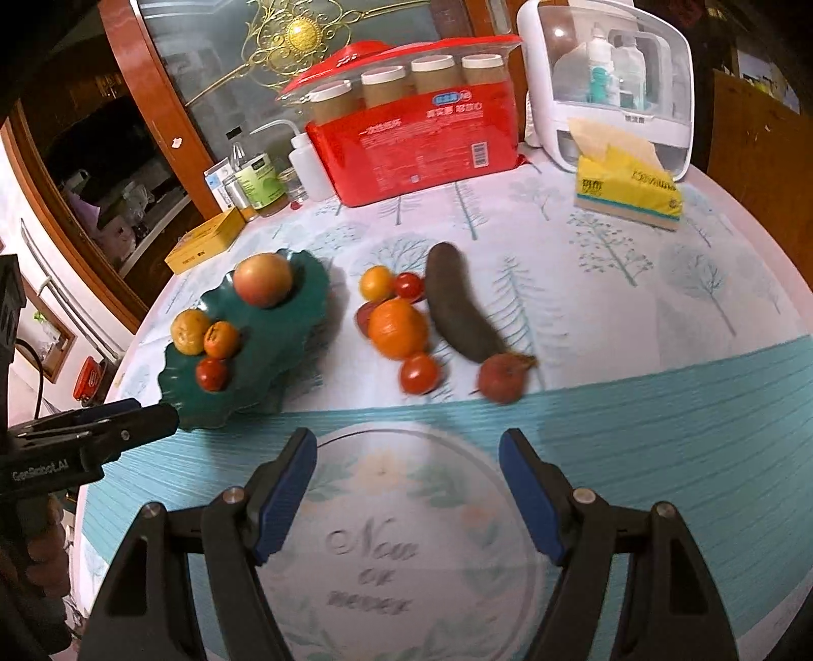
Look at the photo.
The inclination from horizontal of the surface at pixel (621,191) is 86°.
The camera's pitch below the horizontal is 48°.
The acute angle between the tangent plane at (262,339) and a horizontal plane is 2°.
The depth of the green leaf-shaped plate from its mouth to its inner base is 1.8 cm.
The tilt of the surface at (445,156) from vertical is 9°.
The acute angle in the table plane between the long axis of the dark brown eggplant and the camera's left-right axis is 80°.
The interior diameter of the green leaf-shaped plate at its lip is 22.5 cm.
